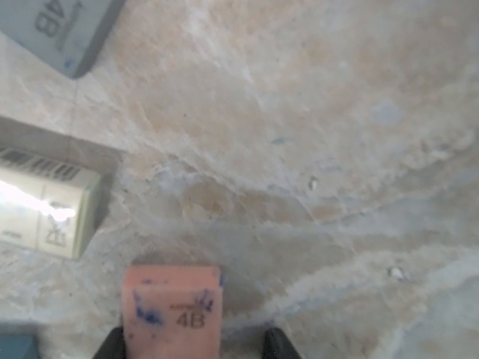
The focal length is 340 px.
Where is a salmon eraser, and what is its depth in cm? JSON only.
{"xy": [168, 296], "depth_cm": 8.2}
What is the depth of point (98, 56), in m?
0.075
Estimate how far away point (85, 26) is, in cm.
6.4
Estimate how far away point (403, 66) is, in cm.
7.4
